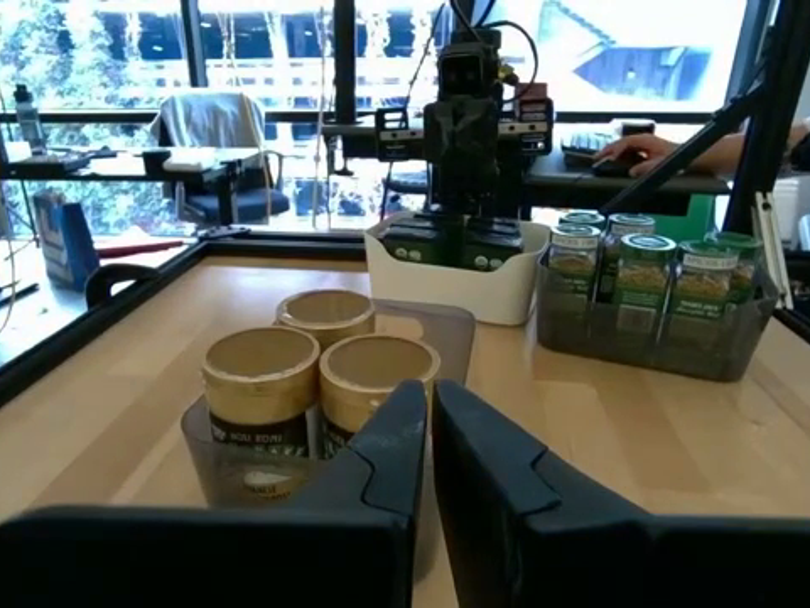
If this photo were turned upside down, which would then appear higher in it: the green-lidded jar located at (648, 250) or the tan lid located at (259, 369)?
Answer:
The tan lid.
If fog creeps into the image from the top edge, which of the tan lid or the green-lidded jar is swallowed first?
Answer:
The green-lidded jar.
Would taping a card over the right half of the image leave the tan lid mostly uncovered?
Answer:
Yes.
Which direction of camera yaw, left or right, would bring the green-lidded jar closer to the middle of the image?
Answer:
Right.
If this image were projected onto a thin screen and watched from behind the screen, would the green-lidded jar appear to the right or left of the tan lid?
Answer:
Left.
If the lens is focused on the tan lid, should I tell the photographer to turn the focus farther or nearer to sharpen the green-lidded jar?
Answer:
Farther.
